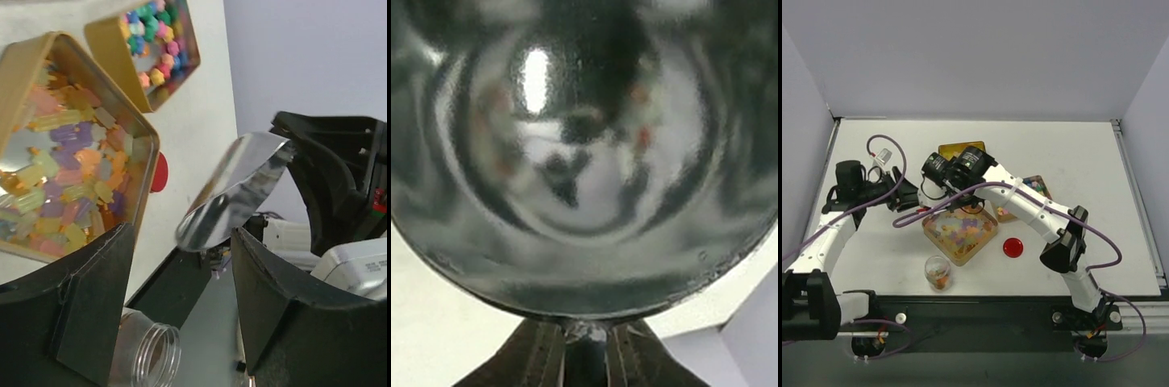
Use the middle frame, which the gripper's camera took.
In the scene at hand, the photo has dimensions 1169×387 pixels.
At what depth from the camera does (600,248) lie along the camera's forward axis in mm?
90

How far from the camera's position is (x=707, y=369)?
854 millimetres

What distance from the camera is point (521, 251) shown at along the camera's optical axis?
91 millimetres

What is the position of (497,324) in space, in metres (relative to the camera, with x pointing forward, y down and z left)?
(0.603, 0.125, 0.083)

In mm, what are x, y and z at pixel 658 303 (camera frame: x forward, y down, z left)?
(95, 16, -11)

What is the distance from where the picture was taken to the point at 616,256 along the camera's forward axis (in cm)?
9.1

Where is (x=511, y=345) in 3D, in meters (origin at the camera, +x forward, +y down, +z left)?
(0.109, 0.026, 0.013)

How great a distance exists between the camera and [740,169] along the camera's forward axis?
8.9 cm

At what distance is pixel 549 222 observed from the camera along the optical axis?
3.46 inches

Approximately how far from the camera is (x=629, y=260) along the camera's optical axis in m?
0.092

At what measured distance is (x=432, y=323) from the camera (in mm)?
554

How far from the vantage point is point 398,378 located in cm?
61.0
